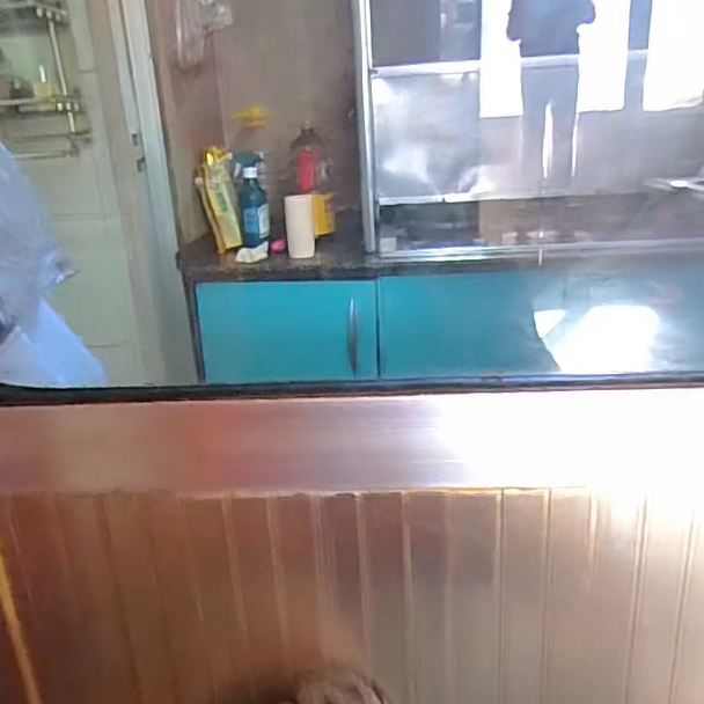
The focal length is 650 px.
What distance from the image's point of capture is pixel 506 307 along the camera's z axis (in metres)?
1.415

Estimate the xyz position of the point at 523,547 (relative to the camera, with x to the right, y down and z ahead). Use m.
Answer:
(0.109, 0.124, 0.414)

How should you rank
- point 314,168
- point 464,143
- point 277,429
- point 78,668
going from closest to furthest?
point 78,668, point 277,429, point 314,168, point 464,143

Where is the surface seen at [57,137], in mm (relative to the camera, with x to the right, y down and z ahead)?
(-795, -579, 1757)

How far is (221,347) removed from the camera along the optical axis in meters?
1.491

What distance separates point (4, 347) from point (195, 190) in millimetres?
1019

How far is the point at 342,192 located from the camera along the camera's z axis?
1.857 meters

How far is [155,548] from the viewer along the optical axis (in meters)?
0.430

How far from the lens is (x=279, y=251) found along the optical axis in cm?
156.4

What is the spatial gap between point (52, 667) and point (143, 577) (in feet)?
0.361

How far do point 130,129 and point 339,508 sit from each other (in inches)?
46.00

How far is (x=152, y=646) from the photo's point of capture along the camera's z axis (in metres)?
0.454

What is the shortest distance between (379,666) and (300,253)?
116.2cm

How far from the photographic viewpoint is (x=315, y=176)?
5.111ft

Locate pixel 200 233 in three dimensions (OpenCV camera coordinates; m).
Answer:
(-0.347, -0.273, 1.498)

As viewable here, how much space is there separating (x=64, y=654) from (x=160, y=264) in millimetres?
1093

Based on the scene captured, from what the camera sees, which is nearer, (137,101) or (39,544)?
(39,544)

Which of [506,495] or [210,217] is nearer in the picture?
[506,495]

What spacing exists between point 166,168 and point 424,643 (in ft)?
3.882

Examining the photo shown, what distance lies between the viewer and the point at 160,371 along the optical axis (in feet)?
4.939

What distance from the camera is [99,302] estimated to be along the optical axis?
1924 millimetres

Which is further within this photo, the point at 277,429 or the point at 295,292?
the point at 295,292

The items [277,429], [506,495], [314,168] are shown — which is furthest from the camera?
[314,168]
